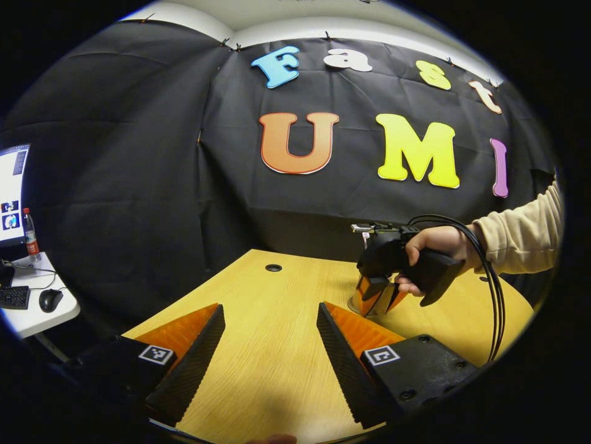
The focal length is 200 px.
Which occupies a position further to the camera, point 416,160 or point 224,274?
point 416,160

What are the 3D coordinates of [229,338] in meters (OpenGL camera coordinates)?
(-0.103, -0.219, -0.258)

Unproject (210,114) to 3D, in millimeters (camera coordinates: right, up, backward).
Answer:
(-335, 510, -646)

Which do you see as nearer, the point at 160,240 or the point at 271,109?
the point at 160,240

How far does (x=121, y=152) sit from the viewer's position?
0.419 m

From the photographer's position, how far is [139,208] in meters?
0.508

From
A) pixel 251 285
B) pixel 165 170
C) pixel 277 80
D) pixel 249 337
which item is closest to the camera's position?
pixel 249 337

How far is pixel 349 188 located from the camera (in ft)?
2.146

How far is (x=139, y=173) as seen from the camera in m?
0.489

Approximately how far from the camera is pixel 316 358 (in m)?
0.235

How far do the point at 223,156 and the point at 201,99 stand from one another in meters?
0.334

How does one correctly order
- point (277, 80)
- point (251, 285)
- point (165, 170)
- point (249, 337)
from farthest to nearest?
point (277, 80)
point (165, 170)
point (251, 285)
point (249, 337)

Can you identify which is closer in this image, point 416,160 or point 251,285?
point 251,285

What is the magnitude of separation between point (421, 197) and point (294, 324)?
24.48 inches

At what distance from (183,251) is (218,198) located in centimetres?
27.4

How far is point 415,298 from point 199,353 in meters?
0.508

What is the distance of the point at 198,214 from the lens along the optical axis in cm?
70.0

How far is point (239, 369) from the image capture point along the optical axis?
19.6 centimetres

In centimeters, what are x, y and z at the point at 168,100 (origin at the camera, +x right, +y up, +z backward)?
(-46.7, 53.8, -49.7)

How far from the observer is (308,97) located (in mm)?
649

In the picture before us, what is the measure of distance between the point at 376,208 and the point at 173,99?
0.894 m

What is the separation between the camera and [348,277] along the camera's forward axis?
0.529 metres

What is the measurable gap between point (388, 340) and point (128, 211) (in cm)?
72.9
